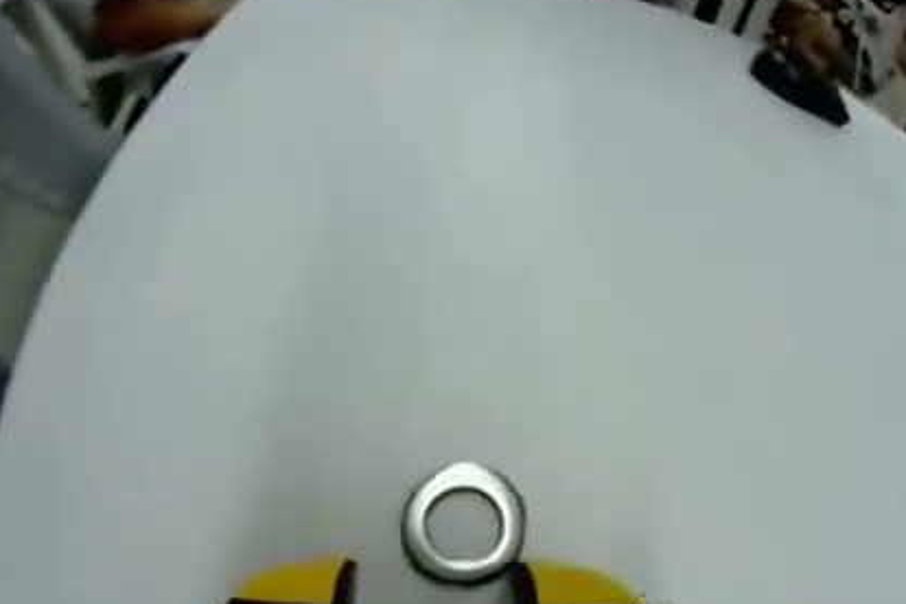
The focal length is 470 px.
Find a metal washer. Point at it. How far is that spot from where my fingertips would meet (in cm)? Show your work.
Where the fingertips would meet: at (430, 574), depth ≈ 12.5 cm
Metal washer: at (467, 473), depth ≈ 13.3 cm
Forward = object depth - fingertip depth = 13.3 - 12.5 = 0.8 cm
Right of the fingertips ≈ 1.1 cm
Down from the fingertips ≈ -2.9 cm
Total distance = √(forward² + right² + down²) = √(0.8² + 1.1² + (-2.9)²) = 3.2 cm
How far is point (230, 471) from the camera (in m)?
0.134
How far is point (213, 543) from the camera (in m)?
0.125
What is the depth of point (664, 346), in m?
0.149
